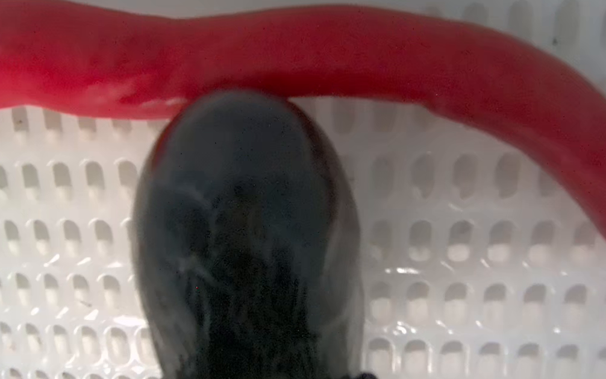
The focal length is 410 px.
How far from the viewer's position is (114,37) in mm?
76

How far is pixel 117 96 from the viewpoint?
0.254 feet

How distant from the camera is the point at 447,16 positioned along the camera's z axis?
0.302ft

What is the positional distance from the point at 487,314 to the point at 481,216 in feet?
0.086

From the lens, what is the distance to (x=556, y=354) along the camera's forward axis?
0.385 ft

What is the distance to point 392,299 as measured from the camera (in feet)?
0.378

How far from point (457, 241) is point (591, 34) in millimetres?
52

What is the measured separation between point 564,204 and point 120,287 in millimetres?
120

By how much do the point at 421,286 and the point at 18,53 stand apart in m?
0.108

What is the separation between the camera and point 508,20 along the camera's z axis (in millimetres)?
92

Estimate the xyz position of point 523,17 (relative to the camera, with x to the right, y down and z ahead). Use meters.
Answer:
(0.047, -0.035, 0.092)

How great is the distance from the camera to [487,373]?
121 mm

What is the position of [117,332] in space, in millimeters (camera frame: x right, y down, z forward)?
(-58, 42, 124)

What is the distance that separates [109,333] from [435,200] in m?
0.102

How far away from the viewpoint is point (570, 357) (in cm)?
11.8

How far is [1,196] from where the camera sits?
0.364 feet

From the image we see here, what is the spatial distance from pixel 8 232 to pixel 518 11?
145mm

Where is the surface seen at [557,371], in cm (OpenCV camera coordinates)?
(6.7, 4.5, 11.9)
